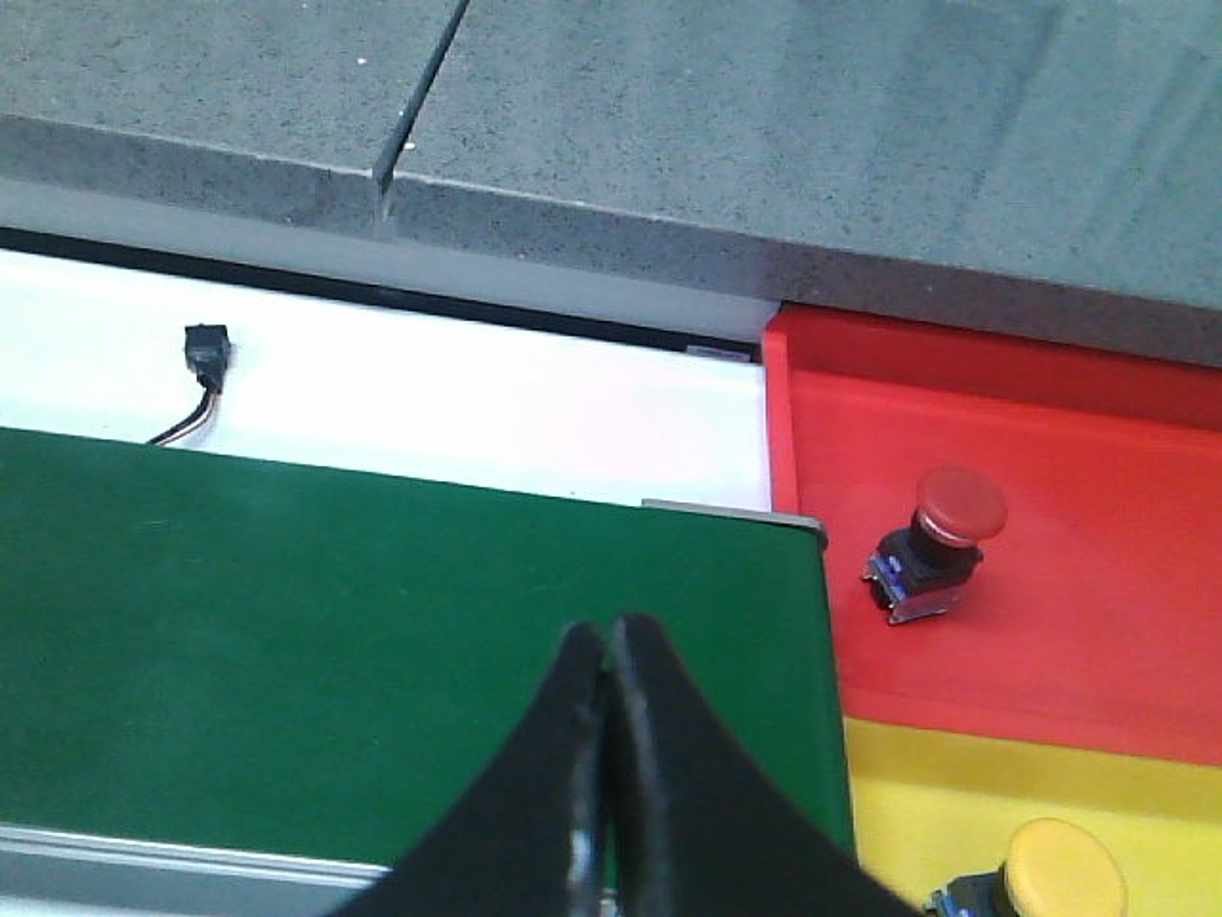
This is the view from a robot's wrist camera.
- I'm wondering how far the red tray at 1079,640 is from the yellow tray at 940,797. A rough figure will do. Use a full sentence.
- A straight line from the yellow tray at 940,797 to the red tray at 1079,640 would be 12 centimeters long.
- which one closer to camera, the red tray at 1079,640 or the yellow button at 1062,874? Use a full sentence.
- Between the red tray at 1079,640 and the yellow button at 1062,874, the lens is nearest to the yellow button.
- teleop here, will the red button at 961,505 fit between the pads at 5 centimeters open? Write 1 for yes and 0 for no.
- 1
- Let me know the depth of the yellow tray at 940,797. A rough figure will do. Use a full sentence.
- The yellow tray at 940,797 lies at roughly 39 centimeters from the camera.
